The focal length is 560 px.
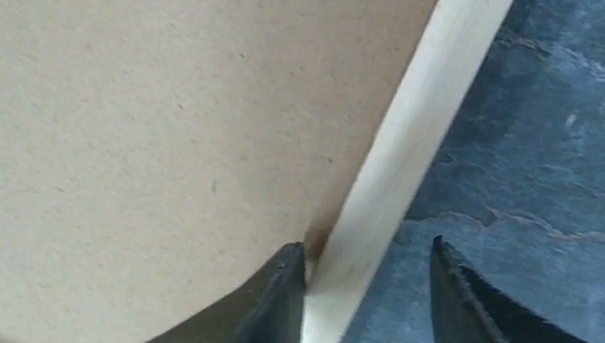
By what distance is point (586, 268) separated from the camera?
0.502 ft

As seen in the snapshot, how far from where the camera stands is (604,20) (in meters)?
0.13

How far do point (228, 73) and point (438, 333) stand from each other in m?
0.08

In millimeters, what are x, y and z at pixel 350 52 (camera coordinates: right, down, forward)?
(12, -30, 140)

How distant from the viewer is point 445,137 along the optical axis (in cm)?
15.0

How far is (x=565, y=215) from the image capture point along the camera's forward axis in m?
0.15

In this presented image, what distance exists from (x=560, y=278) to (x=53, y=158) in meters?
0.15

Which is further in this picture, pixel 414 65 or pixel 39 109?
pixel 39 109

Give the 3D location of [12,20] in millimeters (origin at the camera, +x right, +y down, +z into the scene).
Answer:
(-75, -39, 156)

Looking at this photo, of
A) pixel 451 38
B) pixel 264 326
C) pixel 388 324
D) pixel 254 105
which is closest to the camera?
pixel 264 326

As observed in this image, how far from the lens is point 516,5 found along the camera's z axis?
0.14 meters

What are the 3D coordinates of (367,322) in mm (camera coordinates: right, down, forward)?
(21, 48, 174)

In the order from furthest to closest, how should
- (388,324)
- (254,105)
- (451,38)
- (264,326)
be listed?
1. (388,324)
2. (254,105)
3. (451,38)
4. (264,326)

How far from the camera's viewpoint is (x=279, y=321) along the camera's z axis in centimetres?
10.5

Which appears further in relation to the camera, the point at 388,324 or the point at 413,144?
the point at 388,324

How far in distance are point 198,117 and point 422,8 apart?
0.213 ft

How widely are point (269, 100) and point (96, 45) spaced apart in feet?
0.15

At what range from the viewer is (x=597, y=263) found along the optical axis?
152 mm

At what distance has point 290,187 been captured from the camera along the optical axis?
0.15 m

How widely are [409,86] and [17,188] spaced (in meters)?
0.12

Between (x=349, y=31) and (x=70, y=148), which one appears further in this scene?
(x=70, y=148)

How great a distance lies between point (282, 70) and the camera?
0.14m

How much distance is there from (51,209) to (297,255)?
8.4 cm
